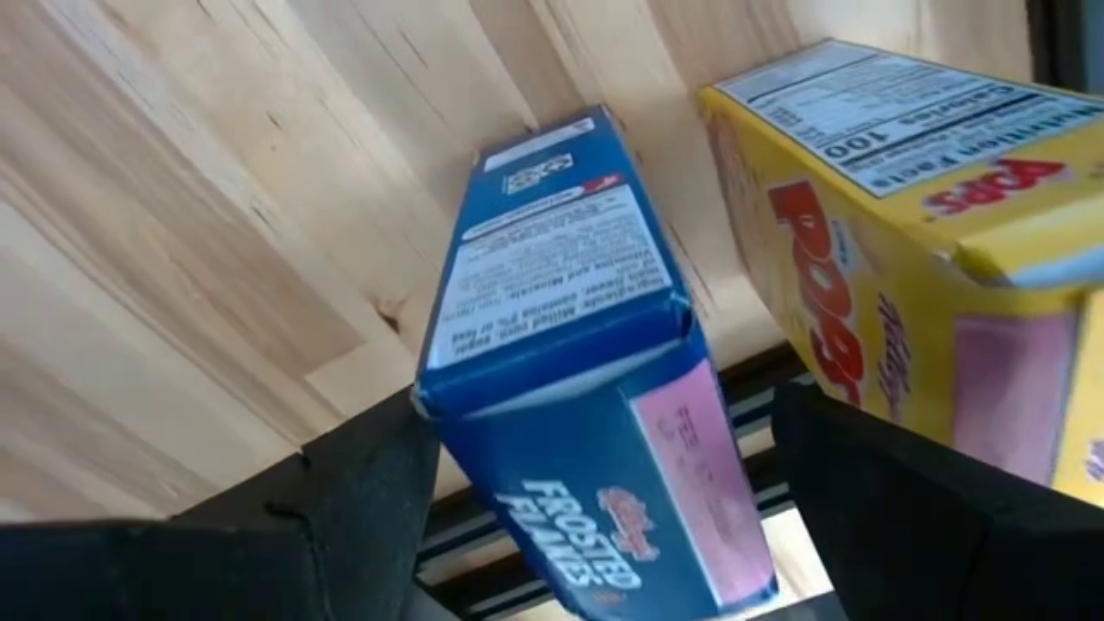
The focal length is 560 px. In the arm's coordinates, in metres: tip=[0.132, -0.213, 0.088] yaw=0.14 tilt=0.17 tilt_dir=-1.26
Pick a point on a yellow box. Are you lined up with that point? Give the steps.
Yellow box: at (913, 206)
Spot straight below the gripper: (617, 406)
Error right in the image ≈ 0.040 m
Error up in the image ≈ 0.043 m
Image right, in the arm's axes = (cos(yaw), sin(yaw)) = (cos(0.14), sin(0.14)) = (0.990, 0.140)
Image up, in the arm's axes = (-sin(yaw), cos(yaw)) = (-0.140, 0.990)
Move = error right · image right + error up · image up = 0.040 · (0.990, 0.140) + 0.043 · (-0.140, 0.990) = (0.034, 0.048) m
Goal = tip + move = (0.132, -0.213) + (0.034, 0.048) = (0.166, -0.165) m
Distance to move = √(0.034² + 0.048²) = 0.059 m
Lined up (within 0.02 m)? 0.059 ≥ 0.02, so no
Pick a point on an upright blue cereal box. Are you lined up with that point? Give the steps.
Upright blue cereal box: at (578, 373)
Spot straight below the gripper: (617, 406)
Error right in the image ≈ -0.009 m
Error up in the image ≈ 0.027 m
Image right, in the arm's axes = (cos(yaw), sin(yaw)) = (cos(0.14), sin(0.14)) = (0.990, 0.140)
Image up, in the arm's axes = (-sin(yaw), cos(yaw)) = (-0.140, 0.990)
Move = error right · image right + error up · image up = -0.009 · (0.990, 0.140) + 0.027 · (-0.140, 0.990) = (-0.013, 0.025) m
Goal = tip + move = (0.132, -0.213) + (-0.013, 0.025) = (0.119, -0.188) m
Distance to move = √((-0.013)² + 0.025²) = 0.028 m
Lined up (within 0.02 m)? 0.028 ≥ 0.02, so no
